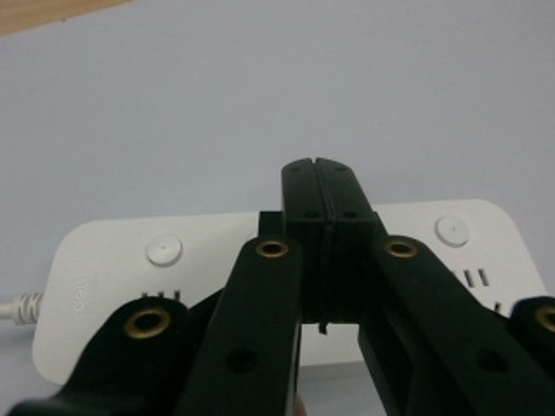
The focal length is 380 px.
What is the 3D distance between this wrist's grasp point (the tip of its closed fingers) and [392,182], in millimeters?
124

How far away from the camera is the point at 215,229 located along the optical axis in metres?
0.165

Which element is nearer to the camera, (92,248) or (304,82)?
(92,248)

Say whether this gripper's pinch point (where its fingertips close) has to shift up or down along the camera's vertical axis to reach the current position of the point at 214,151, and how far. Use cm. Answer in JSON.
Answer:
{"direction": "up", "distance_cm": 3.6}

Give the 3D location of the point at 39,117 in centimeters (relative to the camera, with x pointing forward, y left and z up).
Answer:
(24.3, 15.3, 5.8)

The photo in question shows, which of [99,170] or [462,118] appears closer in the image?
[99,170]

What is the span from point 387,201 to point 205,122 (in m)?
0.124

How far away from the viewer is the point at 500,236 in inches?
6.47

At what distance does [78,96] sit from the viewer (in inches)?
10.00

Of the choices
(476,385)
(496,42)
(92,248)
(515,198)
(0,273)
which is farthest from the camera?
(496,42)

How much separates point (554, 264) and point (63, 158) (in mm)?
282

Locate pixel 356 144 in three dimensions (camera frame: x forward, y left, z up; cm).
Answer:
(23.6, -5.0, 4.0)

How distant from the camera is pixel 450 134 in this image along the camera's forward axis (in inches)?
9.55

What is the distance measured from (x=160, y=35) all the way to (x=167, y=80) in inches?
2.10

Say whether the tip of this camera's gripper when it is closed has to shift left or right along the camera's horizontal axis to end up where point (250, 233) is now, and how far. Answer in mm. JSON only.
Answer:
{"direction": "left", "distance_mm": 24}

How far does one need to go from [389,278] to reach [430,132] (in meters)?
0.200

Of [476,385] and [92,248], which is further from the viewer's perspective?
[92,248]

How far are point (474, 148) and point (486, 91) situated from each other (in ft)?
0.197

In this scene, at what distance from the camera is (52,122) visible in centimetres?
24.1

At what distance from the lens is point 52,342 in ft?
0.458

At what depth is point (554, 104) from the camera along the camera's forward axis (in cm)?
25.9

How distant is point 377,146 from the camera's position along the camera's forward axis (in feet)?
0.771

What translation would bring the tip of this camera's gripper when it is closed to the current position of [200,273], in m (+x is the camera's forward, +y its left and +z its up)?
(0.043, 0.044, -0.024)

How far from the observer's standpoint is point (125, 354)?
0.181ft

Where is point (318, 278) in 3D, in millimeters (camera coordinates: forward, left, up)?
(88, -10, -16)

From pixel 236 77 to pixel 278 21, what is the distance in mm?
76

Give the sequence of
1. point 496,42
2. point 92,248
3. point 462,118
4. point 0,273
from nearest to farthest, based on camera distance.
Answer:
point 92,248 < point 0,273 < point 462,118 < point 496,42
